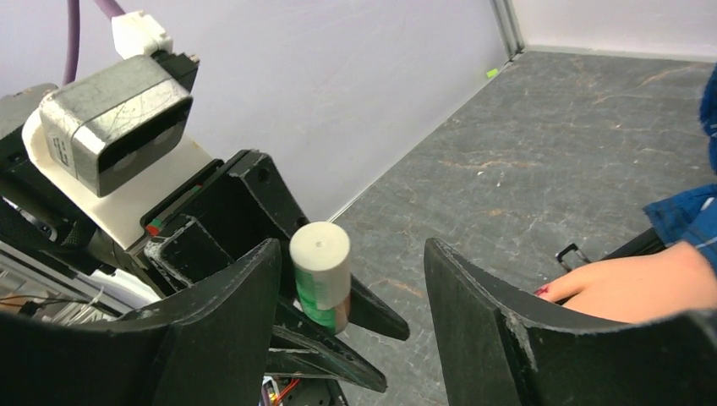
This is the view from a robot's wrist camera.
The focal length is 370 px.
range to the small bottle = 14.2 cm
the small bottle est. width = 2.1 cm
